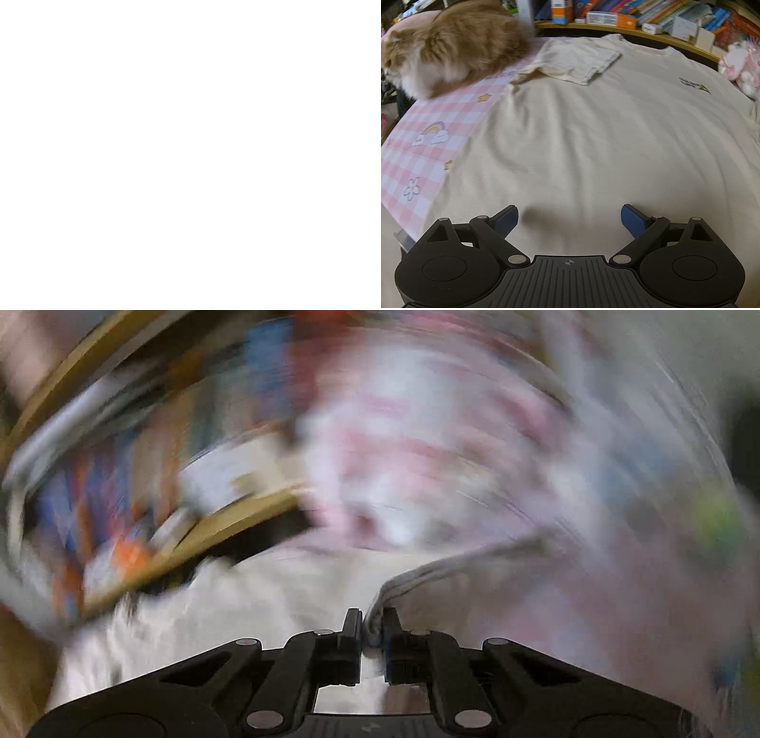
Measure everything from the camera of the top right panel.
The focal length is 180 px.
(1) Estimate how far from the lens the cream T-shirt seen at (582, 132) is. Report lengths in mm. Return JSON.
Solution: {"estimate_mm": 214}
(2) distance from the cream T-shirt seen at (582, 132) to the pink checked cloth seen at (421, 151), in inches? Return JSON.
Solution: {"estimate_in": 10}
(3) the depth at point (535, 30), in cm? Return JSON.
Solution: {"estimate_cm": 47}
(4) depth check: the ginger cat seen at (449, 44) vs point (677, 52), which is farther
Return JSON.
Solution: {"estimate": "point (677, 52)"}
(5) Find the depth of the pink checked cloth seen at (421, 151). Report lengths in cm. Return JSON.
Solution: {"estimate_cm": 22}
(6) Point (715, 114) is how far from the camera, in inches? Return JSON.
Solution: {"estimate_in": 9}
